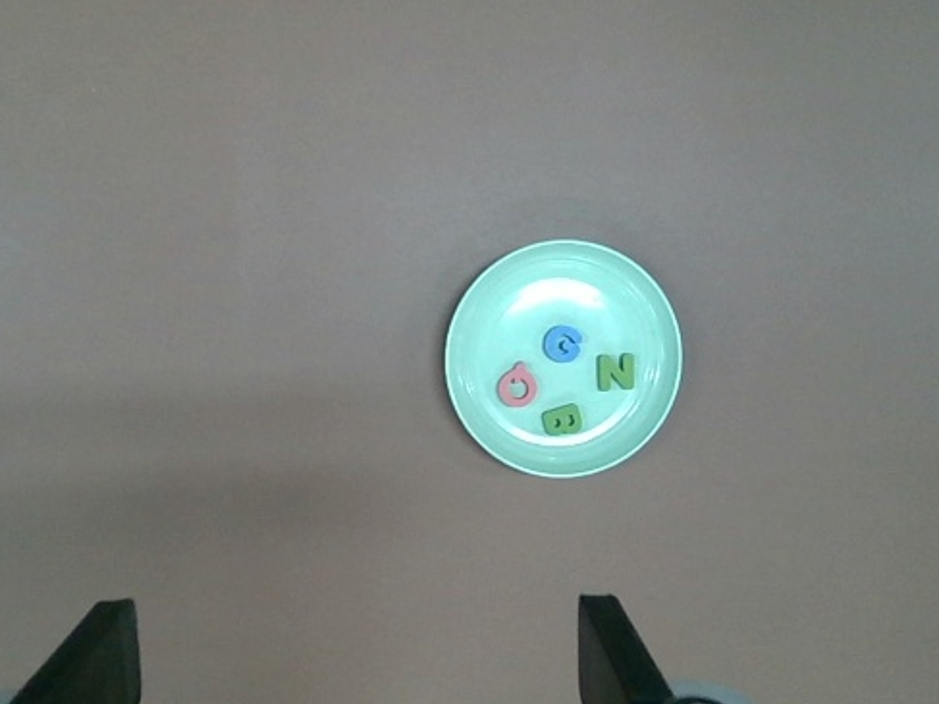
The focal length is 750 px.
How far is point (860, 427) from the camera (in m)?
0.648
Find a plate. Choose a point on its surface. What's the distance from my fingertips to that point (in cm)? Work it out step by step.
Where the fingertips would meet: at (358, 610), depth ≈ 16.4 cm
Plate: at (563, 344), depth ≈ 63.4 cm
Forward = object depth - fingertip depth = 63.4 - 16.4 = 47.0 cm
Right of the fingertips ≈ 14.3 cm
Down from the fingertips ≈ -5.5 cm
Straight-line distance = sqrt(forward^2 + right^2 + down^2) = sqrt(47.0^2 + 14.3^2 + (-5.5)^2) = 49.4 cm
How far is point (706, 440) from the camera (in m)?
0.647
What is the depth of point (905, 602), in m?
0.659
